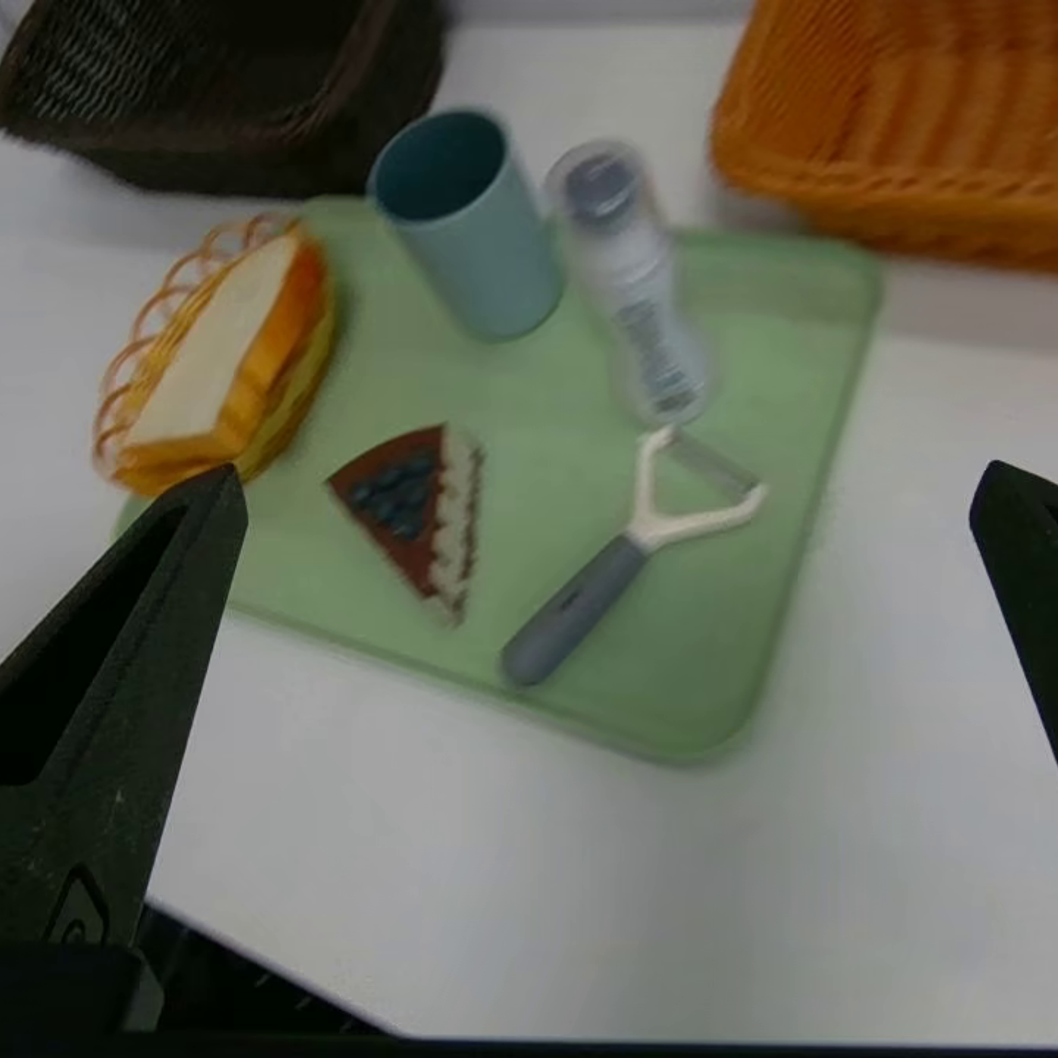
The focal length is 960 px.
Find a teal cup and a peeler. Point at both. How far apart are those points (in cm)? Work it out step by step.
Teal cup: pixel (447, 229), depth ≈ 42.8 cm
Peeler: pixel (578, 607), depth ≈ 42.3 cm
Difference in the image plane ≈ 17.9 cm
Depth difference = 42.8 - 42.3 = 0.5 cm
Distance = sqrt(difference in the image plane^2 + depth difference^2) = sqrt(17.9^2 + 0.5^2) = 17.9 cm
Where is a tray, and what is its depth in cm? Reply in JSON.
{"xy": [656, 688], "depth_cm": 41.6}
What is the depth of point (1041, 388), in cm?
41.6
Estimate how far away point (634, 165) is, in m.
0.339
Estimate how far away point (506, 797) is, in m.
0.418
